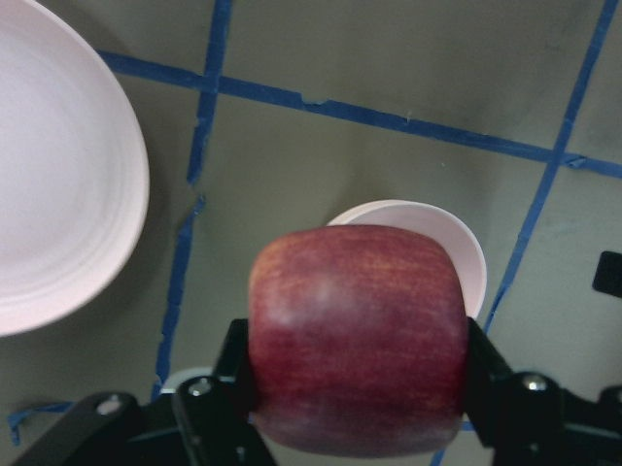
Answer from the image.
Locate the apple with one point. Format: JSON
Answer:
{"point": [358, 335]}
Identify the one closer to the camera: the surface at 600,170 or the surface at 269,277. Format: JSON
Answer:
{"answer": "surface at 269,277"}
